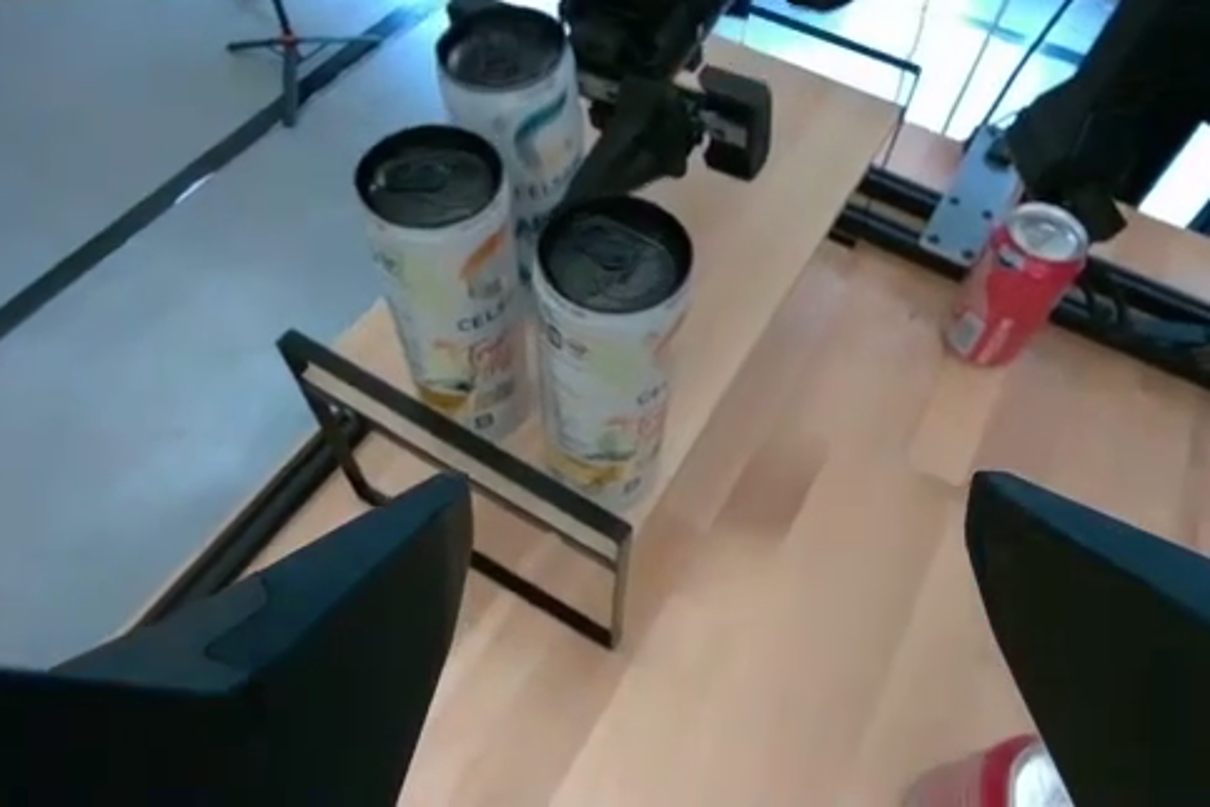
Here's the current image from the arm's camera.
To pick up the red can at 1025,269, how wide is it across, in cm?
6.0 cm

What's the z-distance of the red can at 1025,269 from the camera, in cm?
55.1 cm

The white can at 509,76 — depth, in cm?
33.0 cm

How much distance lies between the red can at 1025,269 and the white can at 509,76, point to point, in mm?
391 mm

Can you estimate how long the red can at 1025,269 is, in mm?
128 mm

